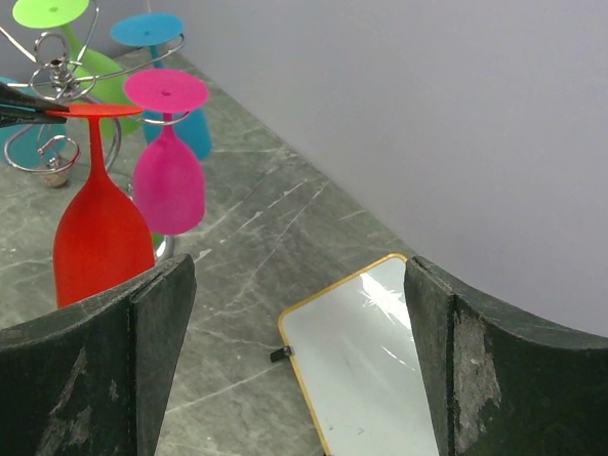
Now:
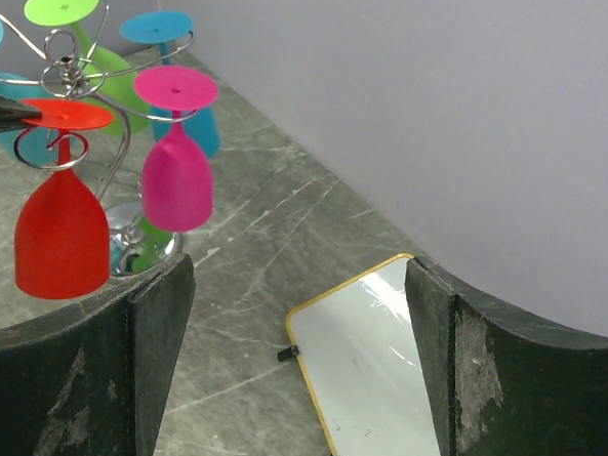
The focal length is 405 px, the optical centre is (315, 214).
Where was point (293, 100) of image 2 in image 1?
[284, 102]
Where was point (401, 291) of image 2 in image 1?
[392, 291]
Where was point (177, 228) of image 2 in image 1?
[169, 230]
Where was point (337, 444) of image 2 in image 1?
[330, 443]
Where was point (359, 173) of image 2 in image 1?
[350, 174]
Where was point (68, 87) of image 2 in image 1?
[58, 90]
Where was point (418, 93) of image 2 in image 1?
[408, 95]
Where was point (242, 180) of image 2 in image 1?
[233, 182]
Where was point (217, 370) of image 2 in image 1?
[210, 372]
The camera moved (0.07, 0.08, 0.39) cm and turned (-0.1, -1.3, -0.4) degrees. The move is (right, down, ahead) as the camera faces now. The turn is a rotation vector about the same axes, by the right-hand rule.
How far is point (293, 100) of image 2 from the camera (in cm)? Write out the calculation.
Match in image 1: (284, 102)
Lens distortion: small
Corrected for the turn = (284, 102) rotated by (0.1, 1.3, 0.4) degrees = (294, 101)
Parallax in x = 294 - 293 = 1 px, too small to triangulate
Depth ≈ 76.6 cm
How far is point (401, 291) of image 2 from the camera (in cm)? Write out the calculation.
Match in image 1: (392, 291)
Lens distortion: small
Corrected for the turn = (392, 291) rotated by (0.1, 1.3, 0.4) degrees = (401, 291)
Parallax in x = 401 - 401 = 0 px, too small to triangulate
Depth ≈ 56.2 cm
